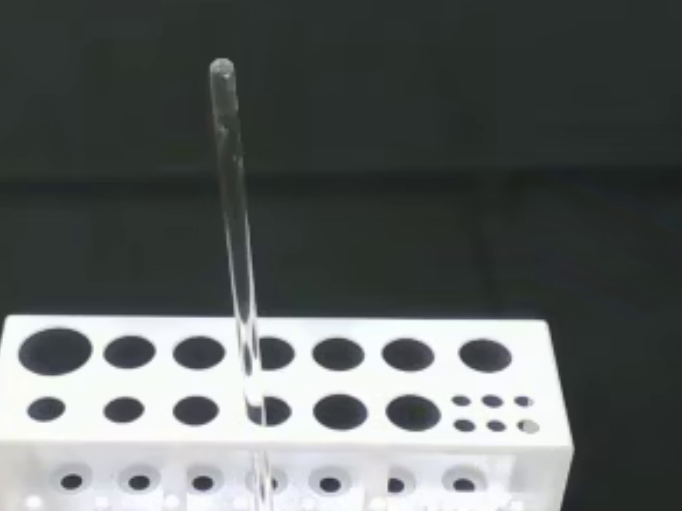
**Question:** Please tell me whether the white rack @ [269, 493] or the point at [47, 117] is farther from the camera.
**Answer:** point at [47, 117]

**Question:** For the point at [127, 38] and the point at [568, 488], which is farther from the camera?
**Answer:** point at [127, 38]

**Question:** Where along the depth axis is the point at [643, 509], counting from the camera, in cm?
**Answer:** 64.0

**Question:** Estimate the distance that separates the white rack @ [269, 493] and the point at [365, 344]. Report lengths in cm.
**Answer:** 7.3

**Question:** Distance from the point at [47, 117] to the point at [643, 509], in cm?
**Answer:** 42.2

